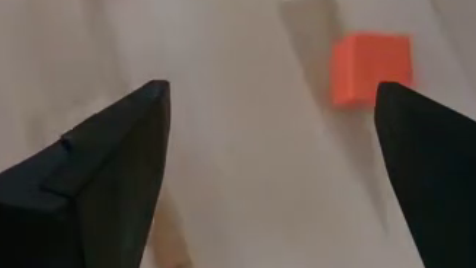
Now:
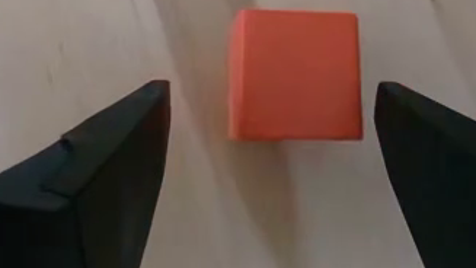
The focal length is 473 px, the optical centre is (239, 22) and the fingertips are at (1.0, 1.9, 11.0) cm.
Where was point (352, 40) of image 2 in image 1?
[407, 50]
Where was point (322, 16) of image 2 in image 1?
[394, 35]
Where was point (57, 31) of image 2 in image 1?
[230, 42]
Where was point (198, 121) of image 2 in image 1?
[315, 96]
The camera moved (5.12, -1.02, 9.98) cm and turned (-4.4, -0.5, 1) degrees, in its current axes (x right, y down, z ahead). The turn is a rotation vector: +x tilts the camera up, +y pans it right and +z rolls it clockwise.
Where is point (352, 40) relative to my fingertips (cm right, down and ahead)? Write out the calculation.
Same point in image 1: (407, 50)
Lens distortion: small
With the camera's turn undone = (407, 50) rotated by (4.4, 0.5, -1) degrees = (412, 11)
Parallax in x = 412 - 352 = 60 px
Pixels from centre = 412 - 239 = 173 px
Depth = (focal length * move right - pixels from centre * move ahead) / parallax = (473 * 5.12 - 173 * 9.98) / 60 = (2421.76 - 1726.54) / 60 = 695.22 / 60 = 11.6 cm
Right of the camera = (x - centre x) * depth / focal length = (352 - 239) * 11.6 / 473 = 2.8 cm
Down from the camera = (y - centre y) * depth / focal length = (40 - 22) * 11.6 / 473 = 0.4 cm
From the fingertips = (right, down, depth) - fingertips = (2.8, 0.4, 11.6) - (1.0, 1.9, 11.0) = (1.8, -1.5, 0.6) cm
Is that point where the fingertips would close? maybe
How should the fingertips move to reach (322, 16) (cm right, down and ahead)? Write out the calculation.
Same point in image 1: (394, 35)
Lens distortion: small
With the camera's turn undone = (394, 35) rotated by (4.4, 0.5, -1) degrees = (399, -4)
Parallax in x = 399 - 322 = 77 px
Pixels from centre = 399 - 239 = 160 px
Depth = (focal length * move right - pixels from centre * move ahead) / parallax = (473 * 5.12 - 160 * 9.98) / 77 = (2421.76 - 1596.8) / 77 = 824.96 / 77 = 10.7 cm
Right of the camera = (x - centre x) * depth / focal length = (322 - 239) * 10.7 / 473 = 1.9 cm
Down from the camera = (y - centre y) * depth / focal length = (16 - 22) * 10.7 / 473 = -0.1 cm
From the fingertips = (right, down, depth) - fingertips = (1.9, -0.1, 10.7) - (1.0, 1.9, 11.0) = (0.9, -2.0, -0.3) cm
Is that point where the fingertips would close? no
